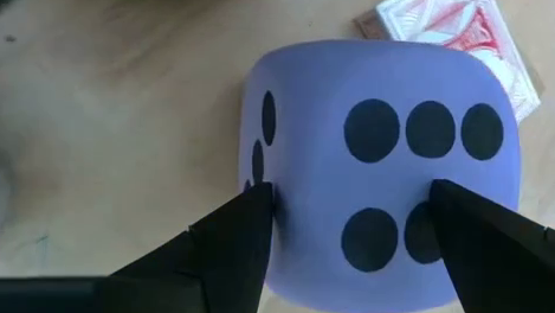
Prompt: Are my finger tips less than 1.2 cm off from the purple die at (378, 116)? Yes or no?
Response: No

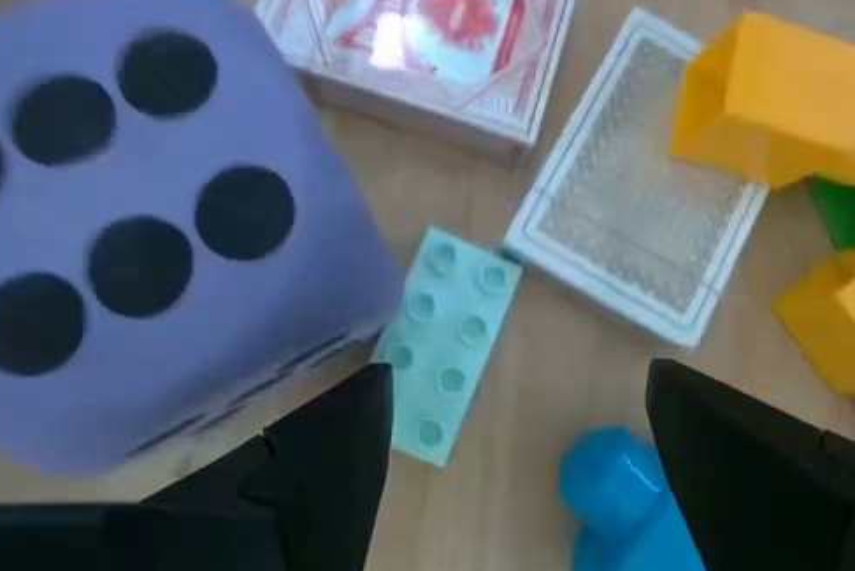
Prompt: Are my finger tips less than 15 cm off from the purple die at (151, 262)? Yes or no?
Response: Yes

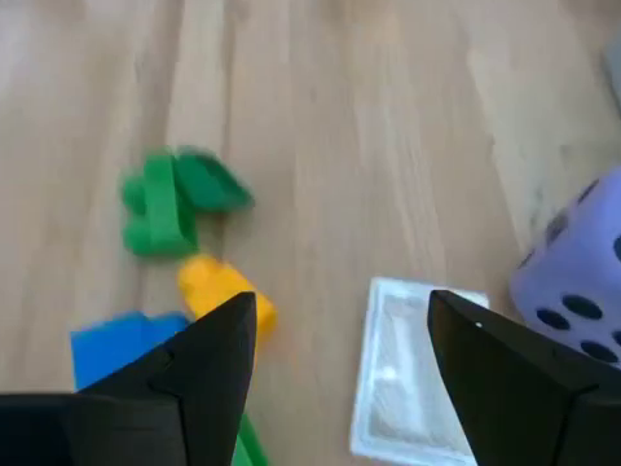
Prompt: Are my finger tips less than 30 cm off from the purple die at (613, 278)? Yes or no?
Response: Yes

